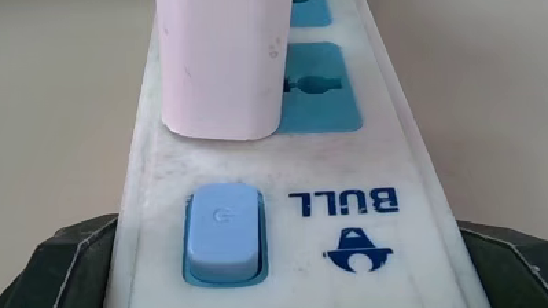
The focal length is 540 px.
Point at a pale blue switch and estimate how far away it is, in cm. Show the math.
Position in the image: (223, 241)
Edge pixels: (187, 233), (258, 233)
Span in the image = 258 − 187 = 71 px
Physical span ≈ 1.1 cm
Distance from the camera = focal length × physical span ÷ span in the image = 540 × 1.1 ÷ 71 = 8.4 cm
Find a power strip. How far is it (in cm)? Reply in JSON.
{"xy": [366, 307], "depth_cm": 7.5}
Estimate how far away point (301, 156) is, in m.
0.097
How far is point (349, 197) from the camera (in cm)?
8.9
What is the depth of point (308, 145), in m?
0.100
